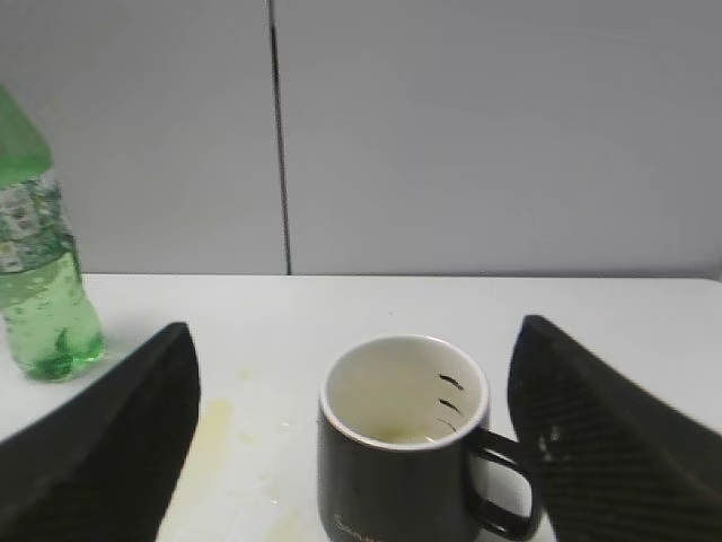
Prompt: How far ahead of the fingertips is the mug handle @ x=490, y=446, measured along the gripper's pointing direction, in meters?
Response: 0.083 m forward.

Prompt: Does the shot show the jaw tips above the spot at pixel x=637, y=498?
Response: Yes.

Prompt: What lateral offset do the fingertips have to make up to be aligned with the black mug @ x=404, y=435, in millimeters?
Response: Approximately 28 mm right.

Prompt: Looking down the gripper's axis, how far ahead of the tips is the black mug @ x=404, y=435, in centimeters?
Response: 14.1 cm more.

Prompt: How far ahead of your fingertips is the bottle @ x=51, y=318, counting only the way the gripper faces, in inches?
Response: Looks like 9.2 in.

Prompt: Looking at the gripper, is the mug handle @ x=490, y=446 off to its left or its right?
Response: That's right.

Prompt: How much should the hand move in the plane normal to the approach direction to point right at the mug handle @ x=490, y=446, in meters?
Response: Move the gripper 0.059 m right and 0.104 m down.

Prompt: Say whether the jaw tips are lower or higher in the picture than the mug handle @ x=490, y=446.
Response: The jaw tips are higher in the picture.

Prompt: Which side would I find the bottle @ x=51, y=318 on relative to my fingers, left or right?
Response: Left.

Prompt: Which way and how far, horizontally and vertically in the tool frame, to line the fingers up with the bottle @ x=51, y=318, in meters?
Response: To line the gripper up with the bottle @ x=51, y=318 in its own frame, it should move 0.205 m left and 0.127 m down.

